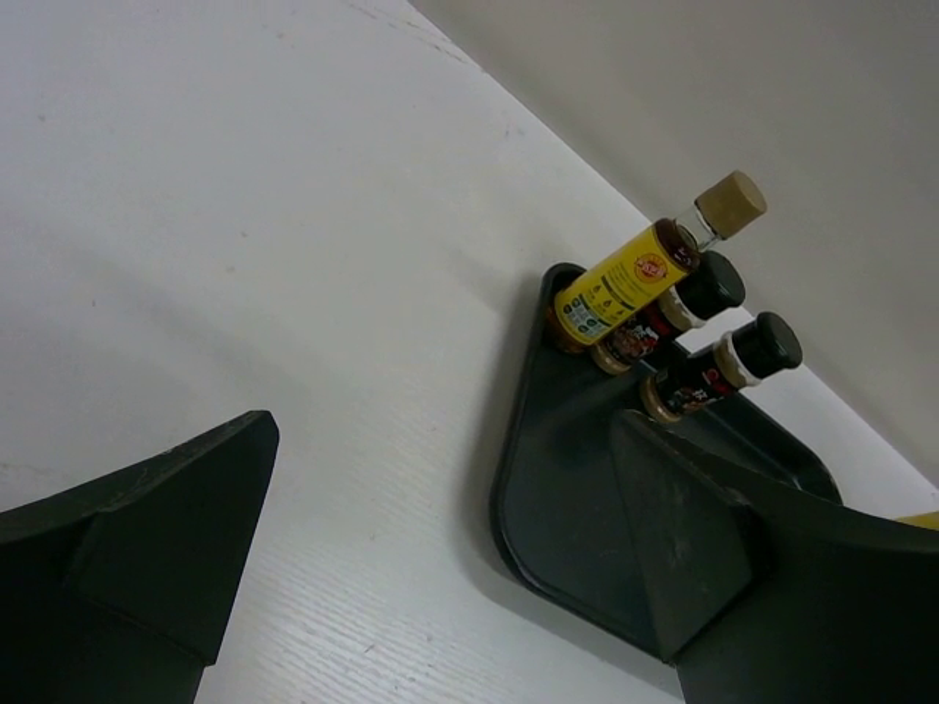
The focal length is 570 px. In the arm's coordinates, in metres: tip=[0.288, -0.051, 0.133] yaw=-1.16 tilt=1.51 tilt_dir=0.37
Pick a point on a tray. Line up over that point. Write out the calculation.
Tray: pixel (555, 505)
Spot straight below the gripper: (271, 543)
Offset right in the picture ≈ 0.156 m
Offset up in the picture ≈ 0.050 m
Picture right, in the arm's axes = (cos(yaw), sin(yaw)) = (cos(-1.16), sin(-1.16)) = (0.399, -0.917)
Picture up, in the arm's axes = (-sin(yaw), cos(yaw)) = (0.917, 0.399)
Move = offset right * picture right + offset up * picture up = 0.156 * (0.399, -0.917) + 0.050 * (0.917, 0.399) = (0.108, -0.123) m
New position = tip + move = (0.288, -0.051) + (0.108, -0.123) = (0.396, -0.174) m
Length of the move = sqrt(0.108^2 + (-0.123)^2) = 0.164 m
Lined up before moving (within 0.02 m)? 0.164 >= 0.02, so no
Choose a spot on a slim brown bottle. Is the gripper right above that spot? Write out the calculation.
Slim brown bottle: pixel (608, 294)
Spot straight below the gripper: (271, 543)
Offset right in the picture ≈ 0.158 m
Offset up in the picture ≈ 0.168 m
Picture right, in the arm's axes = (cos(yaw), sin(yaw)) = (cos(-1.16), sin(-1.16)) = (0.399, -0.917)
Picture up, in the arm's axes = (-sin(yaw), cos(yaw)) = (0.917, 0.399)
Move = offset right * picture right + offset up * picture up = 0.158 * (0.399, -0.917) + 0.168 * (0.917, 0.399) = (0.217, -0.078) m
New position = tip + move = (0.288, -0.051) + (0.217, -0.078) = (0.505, -0.129) m
Length of the move = sqrt(0.217^2 + (-0.078)^2) = 0.231 m
Lined up (within 0.02 m)? 0.231 >= 0.02, so no
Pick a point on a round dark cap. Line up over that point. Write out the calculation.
Round dark cap: pixel (768, 345)
Spot straight below the gripper: (271, 543)
Offset right in the picture ≈ 0.245 m
Offset up in the picture ≈ 0.137 m
Picture right, in the arm's axes = (cos(yaw), sin(yaw)) = (cos(-1.16), sin(-1.16)) = (0.399, -0.917)
Picture up, in the arm's axes = (-sin(yaw), cos(yaw)) = (0.917, 0.399)
Move = offset right * picture right + offset up * picture up = 0.245 * (0.399, -0.917) + 0.137 * (0.917, 0.399) = (0.223, -0.170) m
New position = tip + move = (0.288, -0.051) + (0.223, -0.170) = (0.511, -0.221) m
Length of the move = sqrt(0.223^2 + (-0.170)^2) = 0.280 m
Lined up before moving (within 0.02 m)? 0.280 >= 0.02, so no
